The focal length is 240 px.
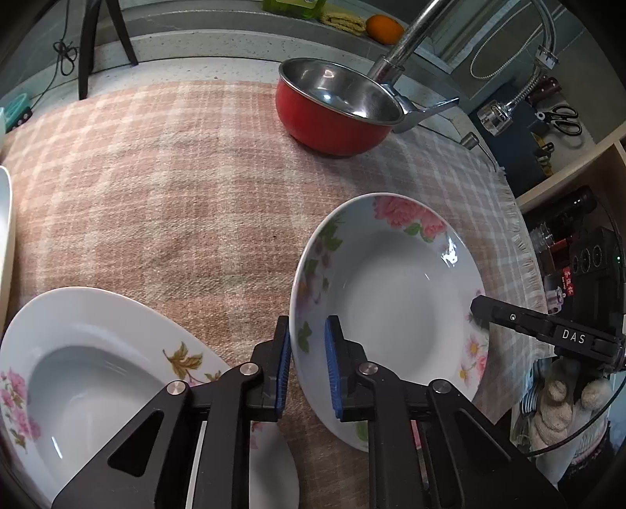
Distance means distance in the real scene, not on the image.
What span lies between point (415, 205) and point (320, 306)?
107mm

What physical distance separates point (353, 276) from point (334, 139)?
10.1 centimetres

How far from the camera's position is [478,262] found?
237 millimetres

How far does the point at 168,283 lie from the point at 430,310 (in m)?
0.19

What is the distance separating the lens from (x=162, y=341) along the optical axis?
0.09 metres

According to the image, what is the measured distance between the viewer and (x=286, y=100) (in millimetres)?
150

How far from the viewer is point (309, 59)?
164 mm

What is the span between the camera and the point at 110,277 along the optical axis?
107 millimetres

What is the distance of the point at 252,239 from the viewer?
14.6 centimetres

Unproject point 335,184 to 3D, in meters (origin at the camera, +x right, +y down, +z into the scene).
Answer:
(0.022, -0.061, 0.185)

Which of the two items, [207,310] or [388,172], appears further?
[388,172]

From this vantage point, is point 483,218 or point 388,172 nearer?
point 388,172

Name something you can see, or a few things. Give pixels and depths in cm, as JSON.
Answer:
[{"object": "plaid cloth", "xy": [157, 188], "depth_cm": 13.2}]

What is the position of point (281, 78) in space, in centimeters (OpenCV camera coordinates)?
(-2.0, -13.2, 13.8)

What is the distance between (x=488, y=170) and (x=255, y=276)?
1.604ft

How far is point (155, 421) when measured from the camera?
0.05 meters

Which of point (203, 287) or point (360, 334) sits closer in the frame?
point (203, 287)

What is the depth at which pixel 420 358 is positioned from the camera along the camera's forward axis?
0.521 feet
